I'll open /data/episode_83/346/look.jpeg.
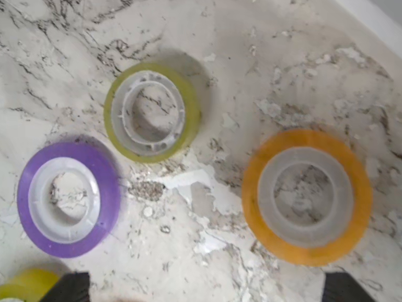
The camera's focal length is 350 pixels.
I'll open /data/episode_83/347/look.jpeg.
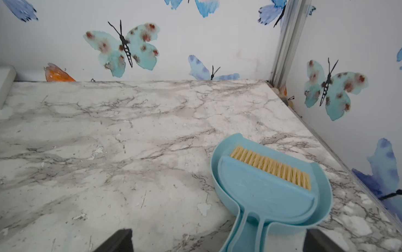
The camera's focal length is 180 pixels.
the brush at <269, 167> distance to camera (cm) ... 22.6
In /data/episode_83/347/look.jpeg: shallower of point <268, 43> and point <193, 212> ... point <193, 212>
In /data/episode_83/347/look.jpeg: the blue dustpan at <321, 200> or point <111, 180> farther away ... point <111, 180>
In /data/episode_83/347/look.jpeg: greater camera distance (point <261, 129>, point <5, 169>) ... point <261, 129>
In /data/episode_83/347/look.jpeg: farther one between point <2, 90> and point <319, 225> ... point <2, 90>
